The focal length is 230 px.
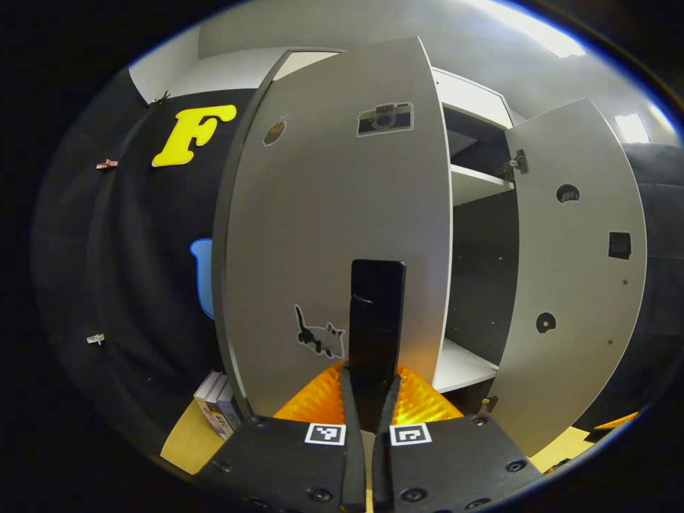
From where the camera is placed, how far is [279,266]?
0.600 feet

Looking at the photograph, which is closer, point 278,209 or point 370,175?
point 370,175

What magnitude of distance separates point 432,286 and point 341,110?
0.187m

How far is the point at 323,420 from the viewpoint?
0.074m

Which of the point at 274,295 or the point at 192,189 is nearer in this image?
the point at 274,295

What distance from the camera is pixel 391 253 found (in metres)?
0.147

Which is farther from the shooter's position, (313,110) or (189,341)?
(189,341)

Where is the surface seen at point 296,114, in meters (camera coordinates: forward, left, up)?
(0.183, 0.050, 0.160)

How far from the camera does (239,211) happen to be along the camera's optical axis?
203 millimetres

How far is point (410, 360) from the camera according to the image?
13.8 cm

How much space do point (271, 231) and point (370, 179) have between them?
0.093 metres

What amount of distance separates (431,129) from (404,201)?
7.0cm

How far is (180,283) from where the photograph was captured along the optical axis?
0.485 meters

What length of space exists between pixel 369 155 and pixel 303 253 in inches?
3.82

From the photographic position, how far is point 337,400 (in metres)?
0.094

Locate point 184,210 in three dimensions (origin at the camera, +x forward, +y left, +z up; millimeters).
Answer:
(484, 419, 136)

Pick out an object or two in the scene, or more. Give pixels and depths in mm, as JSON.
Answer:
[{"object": "black vertical handle", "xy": [376, 306], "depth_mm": 121}]

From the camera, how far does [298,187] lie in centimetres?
17.5
